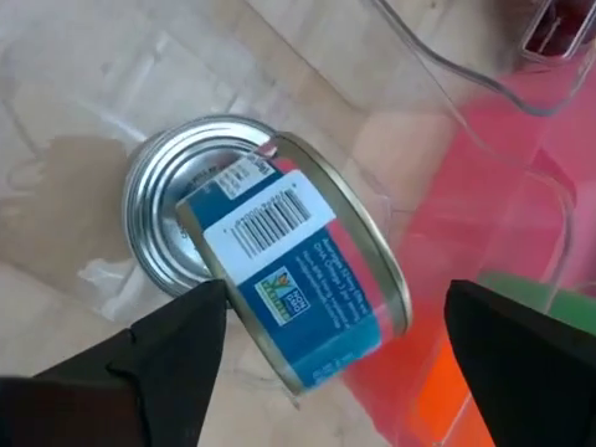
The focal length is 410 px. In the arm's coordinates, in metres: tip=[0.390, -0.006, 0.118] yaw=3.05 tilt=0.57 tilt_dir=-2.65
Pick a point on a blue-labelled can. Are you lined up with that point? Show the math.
Blue-labelled can: at (296, 276)
Going straight down, the gripper lands at: (333, 295)
Error right in the image ≈ -0.010 m
Error up in the image ≈ 0.005 m
Image right, in the arm's axes = (cos(yaw), sin(yaw)) = (cos(3.05), sin(3.05)) = (-0.996, 0.091)
Image up, in the arm's axes = (-sin(yaw), cos(yaw)) = (-0.091, -0.996)
Move = error right × image right + error up × image up = -0.010 × (-0.996, 0.091) + 0.005 × (-0.091, -0.996) = (0.010, -0.006) m
Goal = tip + move = (0.390, -0.006) + (0.010, -0.006) = (0.400, -0.012) m
Distance to move = √(0.010² + (-0.006)²) = 0.012 m
Lined up (within 0.02 m)? 0.012 < 0.02, so yes
